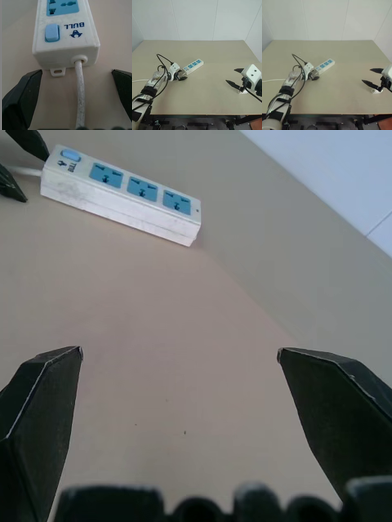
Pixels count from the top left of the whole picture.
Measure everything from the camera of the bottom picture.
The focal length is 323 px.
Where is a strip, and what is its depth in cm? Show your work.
Pixel: (122, 194)
Edges: (43, 167), (200, 224)
Size in the image = √((200 − 43)² + (224 − 167)²) = 167 px
Actual size ≈ 16.7 cm
Distance = focal length × actual size / size in the image = 323 × 16.7 / 167 = 32.3 cm
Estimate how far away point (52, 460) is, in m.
0.07
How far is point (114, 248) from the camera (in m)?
0.34
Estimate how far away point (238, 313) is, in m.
0.35
